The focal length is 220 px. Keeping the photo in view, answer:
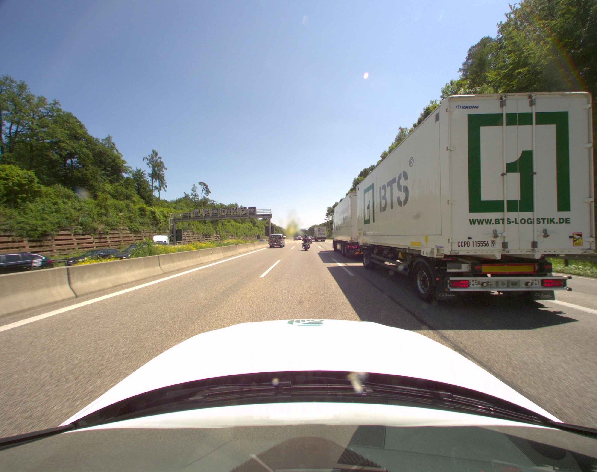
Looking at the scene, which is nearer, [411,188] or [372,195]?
[411,188]

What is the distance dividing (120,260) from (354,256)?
11.3m

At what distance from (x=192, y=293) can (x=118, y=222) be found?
1593 inches

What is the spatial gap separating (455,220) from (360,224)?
6.67m

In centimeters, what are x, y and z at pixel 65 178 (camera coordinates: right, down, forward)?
(-5432, -1270, 5119)

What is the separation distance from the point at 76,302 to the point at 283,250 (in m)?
18.7

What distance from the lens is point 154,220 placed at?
4451cm

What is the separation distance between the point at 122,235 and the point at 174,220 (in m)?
9.75

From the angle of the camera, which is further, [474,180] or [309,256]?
[309,256]

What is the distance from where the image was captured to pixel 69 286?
5.78 metres

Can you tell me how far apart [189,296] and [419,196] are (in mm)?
6171

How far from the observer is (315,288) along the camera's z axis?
6.43 meters

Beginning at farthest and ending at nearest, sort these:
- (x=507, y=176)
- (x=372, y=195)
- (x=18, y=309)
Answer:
(x=372, y=195), (x=18, y=309), (x=507, y=176)

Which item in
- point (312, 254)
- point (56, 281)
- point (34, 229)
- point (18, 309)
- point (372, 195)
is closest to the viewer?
point (18, 309)

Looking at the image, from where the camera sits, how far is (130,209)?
38852 mm

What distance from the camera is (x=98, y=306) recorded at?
5.12 meters

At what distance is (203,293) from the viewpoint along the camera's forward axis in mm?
6156

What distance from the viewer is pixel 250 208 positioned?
148ft

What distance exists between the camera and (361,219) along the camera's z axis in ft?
34.2

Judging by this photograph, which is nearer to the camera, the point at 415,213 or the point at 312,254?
the point at 415,213

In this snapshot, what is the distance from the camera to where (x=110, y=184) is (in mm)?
70123

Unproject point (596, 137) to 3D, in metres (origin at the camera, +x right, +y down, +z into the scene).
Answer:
(4.62, -1.51, 3.51)

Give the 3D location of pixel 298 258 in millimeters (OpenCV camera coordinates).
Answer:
(-293, 1584, 15262)
